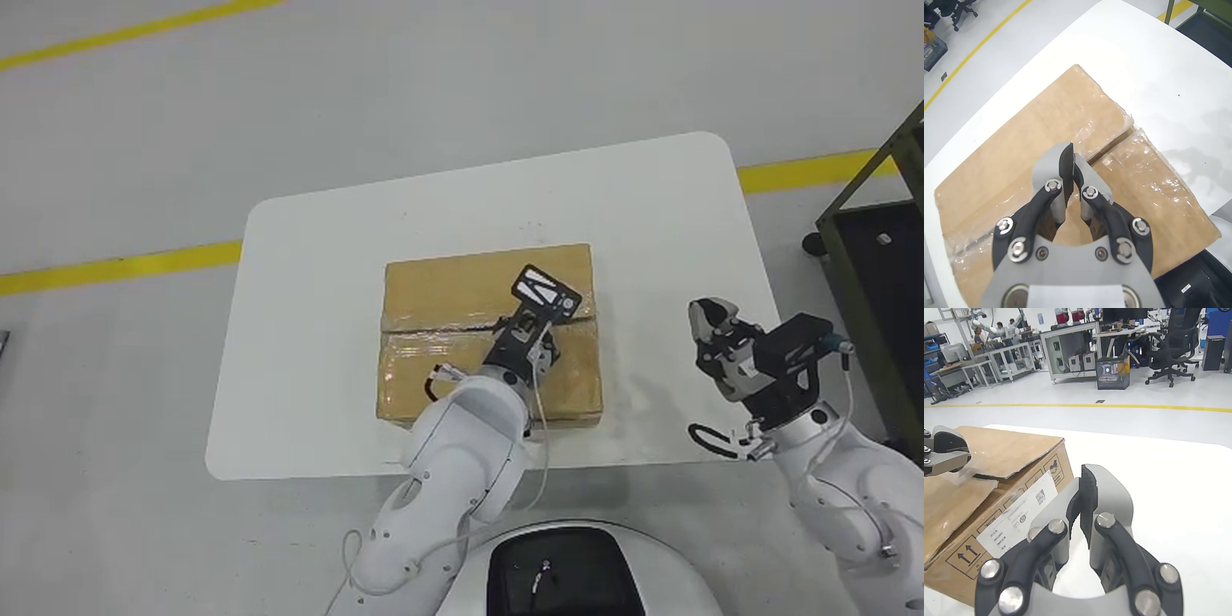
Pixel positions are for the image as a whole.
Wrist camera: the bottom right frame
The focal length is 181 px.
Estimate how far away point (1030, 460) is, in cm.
24.3
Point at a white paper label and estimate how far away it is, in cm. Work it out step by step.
Pixel: (1014, 516)
Opposite edges: (986, 550), (1055, 486)
Span in pixels = sqrt((1055 - 986)^2 + (550 - 486)^2) = 94 px
Real span: about 12.7 cm
Depth = focal length * real span / span in pixels = 181 * 12.7 / 94 = 24.5 cm
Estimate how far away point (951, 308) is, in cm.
408.2
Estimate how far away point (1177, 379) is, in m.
2.697
